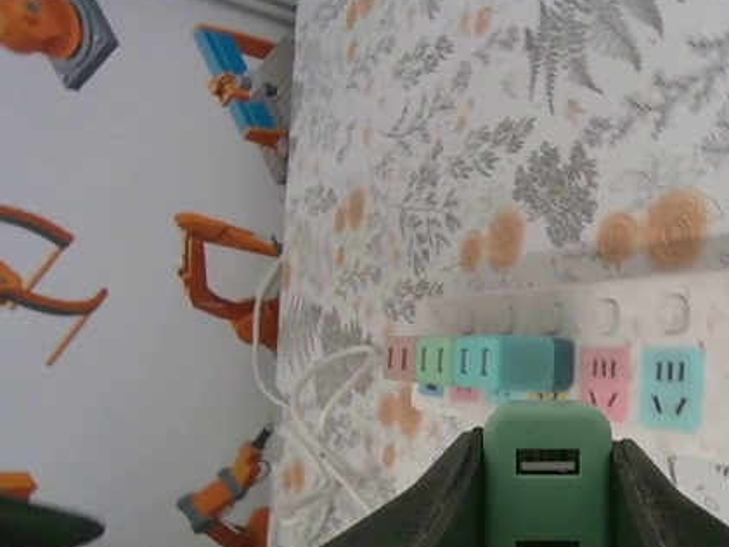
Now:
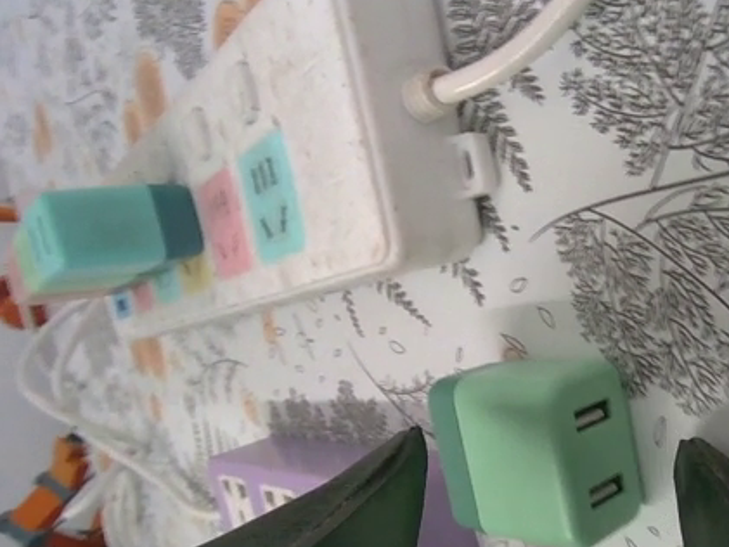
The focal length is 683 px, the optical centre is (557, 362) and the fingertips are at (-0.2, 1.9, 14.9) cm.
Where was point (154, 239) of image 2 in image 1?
[549, 377]
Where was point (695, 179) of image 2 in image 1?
out of view
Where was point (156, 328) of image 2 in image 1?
[470, 416]
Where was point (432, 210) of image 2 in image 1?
out of view
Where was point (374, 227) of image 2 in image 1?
out of view
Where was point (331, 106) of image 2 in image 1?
out of view
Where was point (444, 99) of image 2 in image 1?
out of view
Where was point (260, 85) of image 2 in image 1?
[695, 318]
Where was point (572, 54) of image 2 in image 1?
out of view
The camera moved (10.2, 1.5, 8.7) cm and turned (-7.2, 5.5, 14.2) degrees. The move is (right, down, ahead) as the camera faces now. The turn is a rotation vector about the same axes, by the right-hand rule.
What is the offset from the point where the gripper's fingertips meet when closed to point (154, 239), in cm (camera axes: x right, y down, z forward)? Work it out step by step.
Same point in image 1: (549, 377)
Lens distortion: small
Corrected for the turn = (549, 377) rotated by (7.2, -5.5, -14.2) degrees = (477, 301)
Shift in x = 477 − 154 = 323 px
Pixels from centre = 477 − 557 = -80 px
Depth = (focal length × move right − pixels from centre × move ahead) ÷ shift = (683 × 10.2 − (-80) × 8.7) ÷ 323 = (6966.6 − (-696)) ÷ 323 = 7662.6 ÷ 323 = 23.7 cm
Right of the camera = (x − centre x) × depth ÷ focal length = (154 − 557) × 23.7 ÷ 683 = -14.0 cm
Down from the camera = (y − centre y) × depth ÷ focal length = (239 − 362) × 23.7 ÷ 683 = -4.3 cm
From the fingertips = (right, down, depth) − fingertips = (-14.0, -4.3, 23.7) − (-0.2, 1.9, 14.9) = (-13.8, -6.2, 8.8) cm
If I closed now, would that point be between the fingertips? no
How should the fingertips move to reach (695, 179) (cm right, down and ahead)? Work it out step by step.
Same point in image 1: out of view, so can't triangulate
Depth ≈ 13.5 cm
Right of the camera = (x − centre x) × depth ÷ focal length = (695 − 557) × 13.5 ÷ 683 = 2.7 cm
Down from the camera = (y − centre y) × depth ÷ focal length = (179 − 362) × 13.5 ÷ 683 = -3.6 cm
From the fingertips = (right, down, depth) − fingertips = (2.7, -3.6, 13.5) − (-0.2, 1.9, 14.9) = (2.9, -5.5, -1.4) cm
If I closed now, would that point be between the fingertips? no
